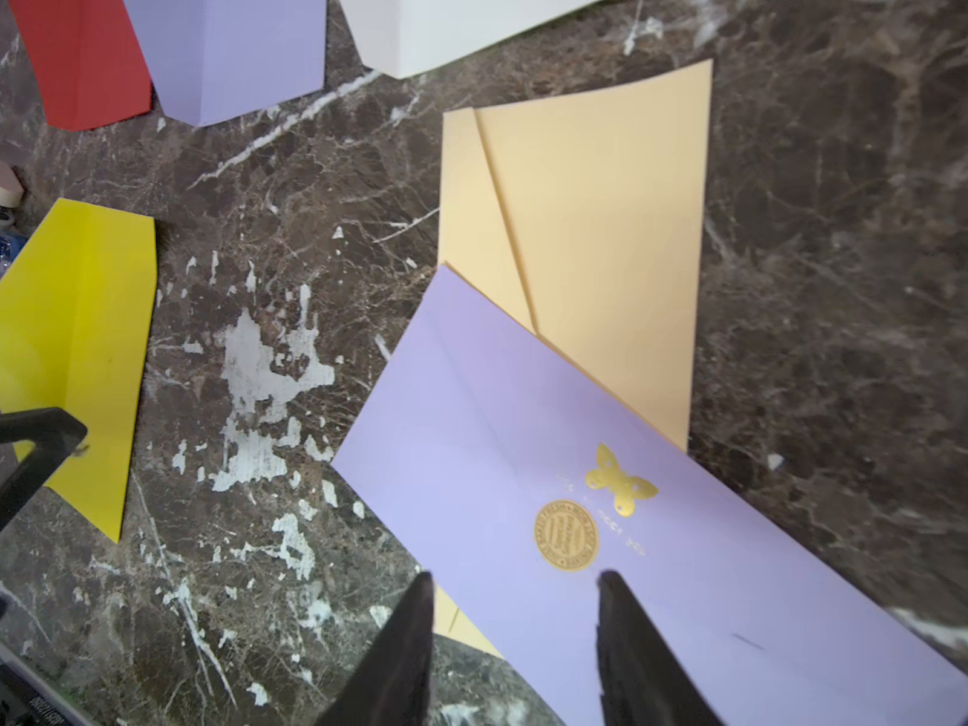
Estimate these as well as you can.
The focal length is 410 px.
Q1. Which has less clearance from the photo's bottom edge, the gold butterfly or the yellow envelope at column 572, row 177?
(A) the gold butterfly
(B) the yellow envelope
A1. A

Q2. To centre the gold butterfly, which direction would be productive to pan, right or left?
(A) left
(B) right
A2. B

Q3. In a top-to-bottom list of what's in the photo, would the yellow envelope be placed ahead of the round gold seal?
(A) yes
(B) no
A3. A

